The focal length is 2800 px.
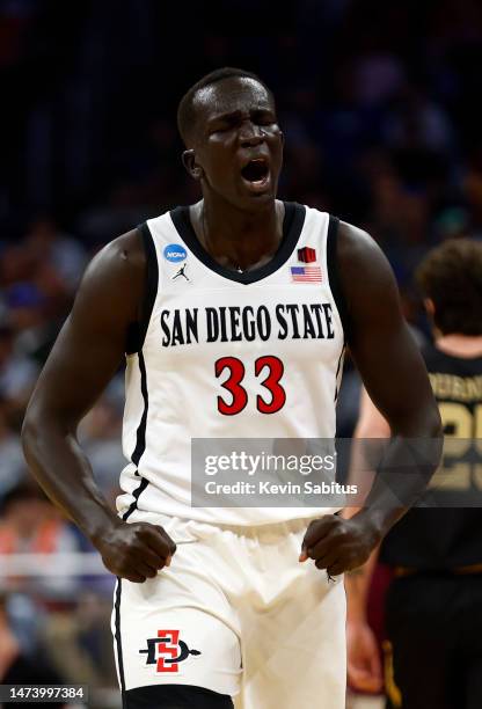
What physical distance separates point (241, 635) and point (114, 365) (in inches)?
33.6

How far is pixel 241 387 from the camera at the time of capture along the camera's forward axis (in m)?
7.45

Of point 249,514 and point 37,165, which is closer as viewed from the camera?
point 249,514

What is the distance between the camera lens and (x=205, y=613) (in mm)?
7113

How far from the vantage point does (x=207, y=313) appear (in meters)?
7.54

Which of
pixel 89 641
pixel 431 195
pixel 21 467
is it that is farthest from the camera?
pixel 431 195

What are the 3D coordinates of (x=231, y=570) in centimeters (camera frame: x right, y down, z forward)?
(-3, 56, 727)

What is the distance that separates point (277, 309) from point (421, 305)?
631cm

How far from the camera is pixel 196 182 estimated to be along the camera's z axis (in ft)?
72.7

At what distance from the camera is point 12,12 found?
79.0 feet

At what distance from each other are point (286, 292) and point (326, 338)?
0.57 ft

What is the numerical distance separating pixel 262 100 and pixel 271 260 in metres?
0.46

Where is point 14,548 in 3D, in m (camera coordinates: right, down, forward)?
(-1.21, 1.04, 15.02)

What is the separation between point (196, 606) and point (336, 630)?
0.59 meters

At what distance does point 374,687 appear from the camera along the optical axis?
35.6 feet

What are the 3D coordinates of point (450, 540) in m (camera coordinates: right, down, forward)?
(0.70, 0.62, 9.33)

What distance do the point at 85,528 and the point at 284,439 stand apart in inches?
24.6

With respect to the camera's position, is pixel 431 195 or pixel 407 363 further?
pixel 431 195

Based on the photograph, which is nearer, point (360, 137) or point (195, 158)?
point (195, 158)

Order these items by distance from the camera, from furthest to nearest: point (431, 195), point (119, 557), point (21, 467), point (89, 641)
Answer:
point (431, 195)
point (21, 467)
point (89, 641)
point (119, 557)

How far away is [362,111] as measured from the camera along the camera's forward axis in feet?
72.4

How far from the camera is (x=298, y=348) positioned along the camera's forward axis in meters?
7.55

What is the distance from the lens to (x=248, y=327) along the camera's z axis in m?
7.53
